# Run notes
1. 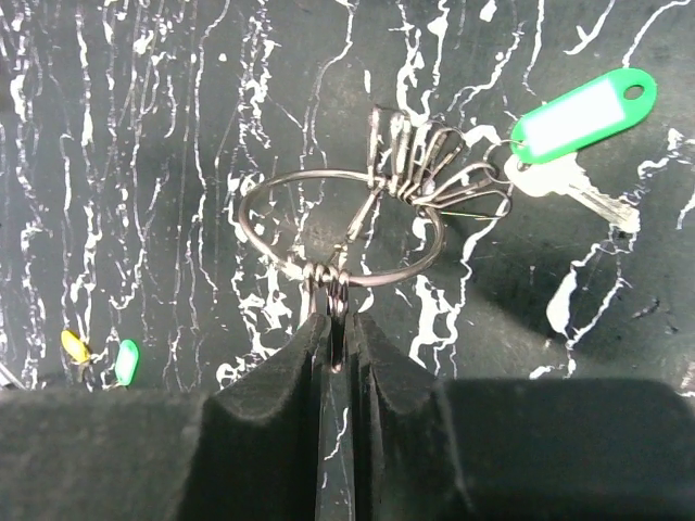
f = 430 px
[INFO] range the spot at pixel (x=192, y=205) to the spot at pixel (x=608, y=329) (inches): 10
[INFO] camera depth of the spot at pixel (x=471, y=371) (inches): 8
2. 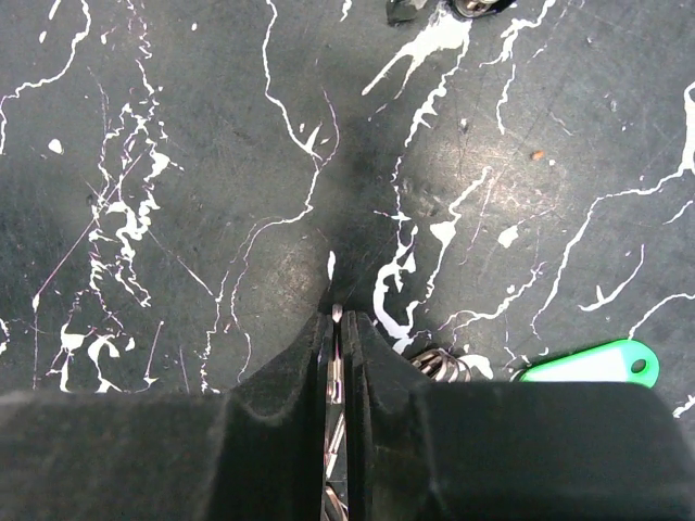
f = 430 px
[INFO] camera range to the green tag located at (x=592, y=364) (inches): 6
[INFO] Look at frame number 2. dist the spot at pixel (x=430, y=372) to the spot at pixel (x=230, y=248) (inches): 3
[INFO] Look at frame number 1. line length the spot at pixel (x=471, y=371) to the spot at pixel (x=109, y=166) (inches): 12
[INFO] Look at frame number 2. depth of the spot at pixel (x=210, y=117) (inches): 5
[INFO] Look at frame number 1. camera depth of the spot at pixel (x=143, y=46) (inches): 11
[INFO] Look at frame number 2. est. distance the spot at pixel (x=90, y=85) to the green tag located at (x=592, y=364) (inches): 8
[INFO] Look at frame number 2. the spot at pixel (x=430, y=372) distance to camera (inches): 6
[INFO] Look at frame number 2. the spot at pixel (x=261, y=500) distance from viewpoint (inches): 2
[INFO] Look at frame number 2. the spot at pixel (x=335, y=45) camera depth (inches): 5
